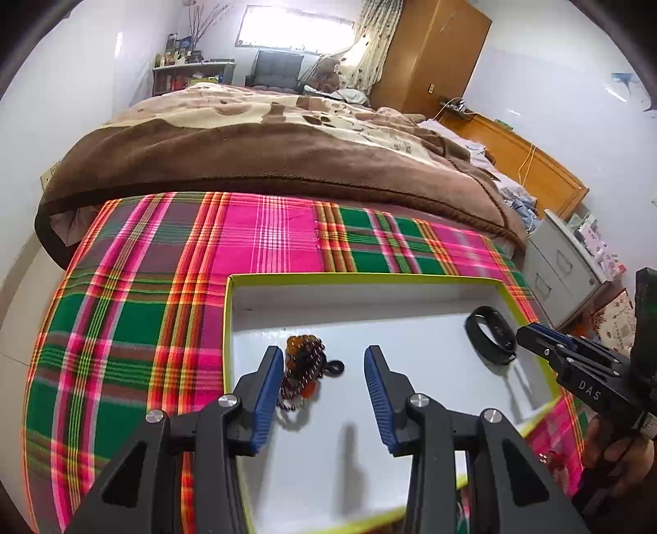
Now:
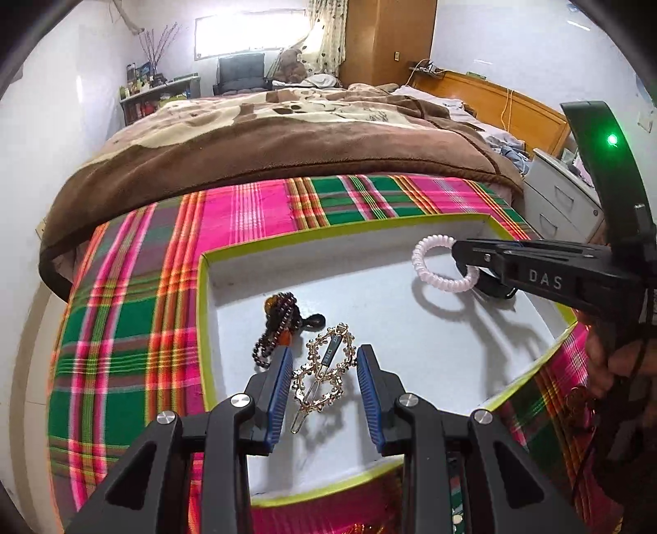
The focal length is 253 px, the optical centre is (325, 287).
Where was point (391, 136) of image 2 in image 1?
[413, 171]
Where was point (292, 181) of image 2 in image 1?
[320, 205]
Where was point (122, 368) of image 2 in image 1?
[120, 376]
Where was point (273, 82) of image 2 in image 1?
[305, 87]
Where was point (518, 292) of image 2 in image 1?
[514, 359]
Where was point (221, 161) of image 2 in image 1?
[243, 158]
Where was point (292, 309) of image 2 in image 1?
[321, 358]
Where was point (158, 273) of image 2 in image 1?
[169, 277]
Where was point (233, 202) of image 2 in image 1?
[258, 214]
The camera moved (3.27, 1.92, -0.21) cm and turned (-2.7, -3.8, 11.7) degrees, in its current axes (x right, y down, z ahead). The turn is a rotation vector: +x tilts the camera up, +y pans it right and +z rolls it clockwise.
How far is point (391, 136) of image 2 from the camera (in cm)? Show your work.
Same point in image 1: (413, 171)
Lens distortion: too large to triangulate
Estimated depth ~ 64.4 cm
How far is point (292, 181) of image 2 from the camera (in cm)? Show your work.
Same point in image 1: (320, 205)
Lens distortion: too large to triangulate
Estimated depth ~ 28.4 cm
